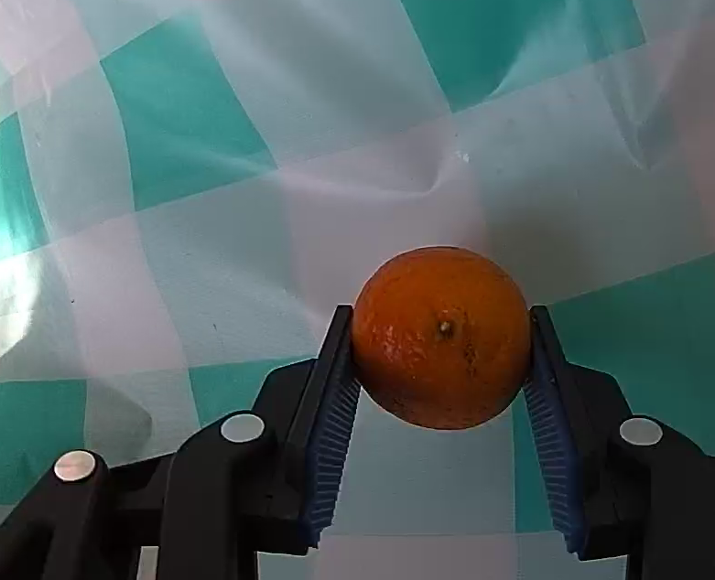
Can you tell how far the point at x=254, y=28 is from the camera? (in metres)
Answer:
~0.141 m
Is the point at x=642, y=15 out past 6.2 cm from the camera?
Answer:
yes
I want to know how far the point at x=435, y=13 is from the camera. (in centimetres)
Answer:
~12.7 cm
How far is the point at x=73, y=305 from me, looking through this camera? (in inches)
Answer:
~8.3 in
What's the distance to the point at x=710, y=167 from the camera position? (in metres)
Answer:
~0.113 m
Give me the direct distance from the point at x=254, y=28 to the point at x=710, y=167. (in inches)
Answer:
~4.9 in
